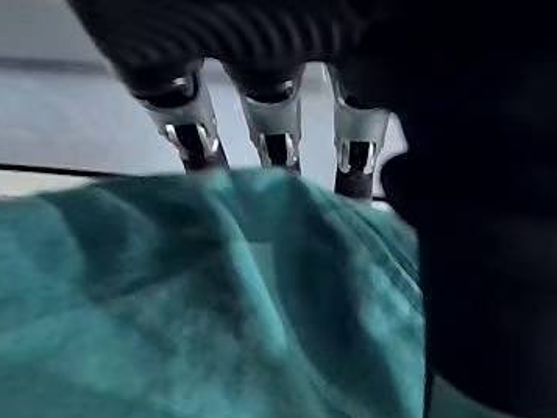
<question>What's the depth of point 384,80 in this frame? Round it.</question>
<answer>roughly 2 inches</answer>
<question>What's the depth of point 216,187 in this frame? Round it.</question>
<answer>roughly 5 inches</answer>
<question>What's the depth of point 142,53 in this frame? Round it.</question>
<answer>roughly 3 inches</answer>
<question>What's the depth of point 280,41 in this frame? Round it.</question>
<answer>roughly 3 inches</answer>
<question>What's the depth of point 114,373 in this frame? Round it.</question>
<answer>roughly 4 inches</answer>
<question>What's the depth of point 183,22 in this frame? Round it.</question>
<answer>roughly 3 inches</answer>
